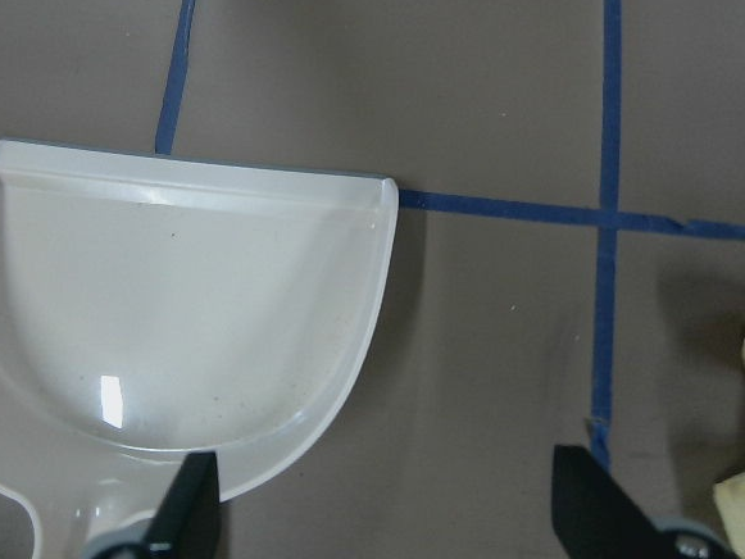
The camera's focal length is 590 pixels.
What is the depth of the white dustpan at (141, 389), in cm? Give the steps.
Real span ~ 17.4 cm
Edges: (128, 522), (165, 159)
Span in pixels = sqrt((165 - 128)**2 + (522 - 159)**2) = 365 px
Depth = focal length * real span / span in pixels = 590 * 17.4 / 365 = 28.1 cm
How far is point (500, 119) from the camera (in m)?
0.31
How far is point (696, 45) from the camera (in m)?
0.31
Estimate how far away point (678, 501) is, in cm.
26.7
